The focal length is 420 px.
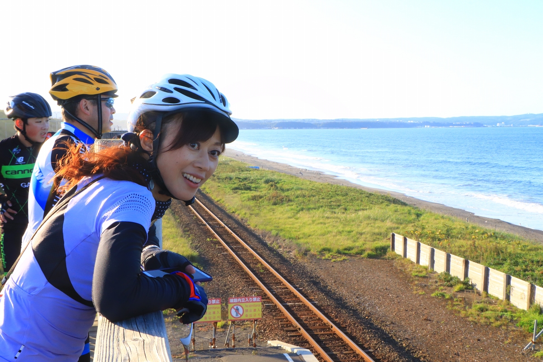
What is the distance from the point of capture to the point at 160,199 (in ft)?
5.97

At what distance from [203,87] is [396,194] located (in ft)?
142

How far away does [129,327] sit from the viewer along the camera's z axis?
127 centimetres

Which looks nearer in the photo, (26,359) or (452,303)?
(26,359)

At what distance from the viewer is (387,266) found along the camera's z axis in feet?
49.8

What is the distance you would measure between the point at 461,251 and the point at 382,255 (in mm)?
3473

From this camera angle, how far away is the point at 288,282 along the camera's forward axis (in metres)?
12.3

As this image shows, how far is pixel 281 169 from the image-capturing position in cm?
6209

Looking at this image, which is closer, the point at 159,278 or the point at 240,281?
the point at 159,278

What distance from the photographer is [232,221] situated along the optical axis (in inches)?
805

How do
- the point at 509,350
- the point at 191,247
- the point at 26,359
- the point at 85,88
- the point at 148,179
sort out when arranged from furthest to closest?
the point at 191,247
the point at 509,350
the point at 85,88
the point at 148,179
the point at 26,359

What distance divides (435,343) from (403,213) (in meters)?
17.5

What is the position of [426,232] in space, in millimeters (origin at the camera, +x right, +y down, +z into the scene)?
(7275, 2404, 19531)

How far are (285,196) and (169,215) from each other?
419 inches

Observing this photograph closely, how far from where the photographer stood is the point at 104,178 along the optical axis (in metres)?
1.51

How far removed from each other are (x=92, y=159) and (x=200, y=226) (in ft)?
56.7

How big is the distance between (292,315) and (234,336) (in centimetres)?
194

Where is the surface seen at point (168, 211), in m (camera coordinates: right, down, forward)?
(-5.32, 1.57, 21.47)

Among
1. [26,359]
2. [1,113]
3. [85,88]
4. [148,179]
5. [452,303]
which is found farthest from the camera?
[1,113]

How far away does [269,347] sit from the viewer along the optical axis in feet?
27.3

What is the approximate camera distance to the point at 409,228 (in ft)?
69.8

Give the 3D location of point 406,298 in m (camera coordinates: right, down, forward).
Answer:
(3.90, 3.39, 12.05)

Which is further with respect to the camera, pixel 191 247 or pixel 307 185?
pixel 307 185
